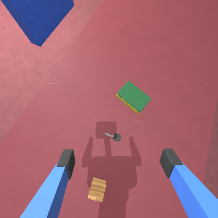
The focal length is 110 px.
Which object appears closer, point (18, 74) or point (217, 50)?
point (217, 50)

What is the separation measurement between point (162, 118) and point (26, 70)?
1.246 metres

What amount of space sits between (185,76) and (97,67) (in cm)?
31.7

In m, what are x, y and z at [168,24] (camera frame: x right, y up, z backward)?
(0.249, 0.355, -0.469)

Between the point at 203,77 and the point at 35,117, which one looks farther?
the point at 203,77

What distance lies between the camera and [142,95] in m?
0.337

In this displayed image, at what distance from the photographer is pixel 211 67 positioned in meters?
0.420

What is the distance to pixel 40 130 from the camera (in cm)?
32.1

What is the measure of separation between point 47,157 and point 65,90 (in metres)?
0.201

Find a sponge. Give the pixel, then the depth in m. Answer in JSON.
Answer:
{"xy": [133, 97], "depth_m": 0.334}

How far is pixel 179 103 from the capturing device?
1.215ft

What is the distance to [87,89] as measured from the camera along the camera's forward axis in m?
0.365

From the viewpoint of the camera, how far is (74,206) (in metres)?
0.276

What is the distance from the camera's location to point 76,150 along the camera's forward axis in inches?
12.26

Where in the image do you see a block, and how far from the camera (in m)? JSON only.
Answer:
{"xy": [97, 190], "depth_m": 0.258}

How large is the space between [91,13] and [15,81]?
1.119m

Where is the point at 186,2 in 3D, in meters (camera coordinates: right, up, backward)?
(0.359, 0.488, -0.514)

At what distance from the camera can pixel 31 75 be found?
41.09 inches

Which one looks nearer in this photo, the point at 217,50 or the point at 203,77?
the point at 203,77

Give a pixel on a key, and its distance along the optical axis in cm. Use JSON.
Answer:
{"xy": [114, 136], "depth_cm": 32.4}
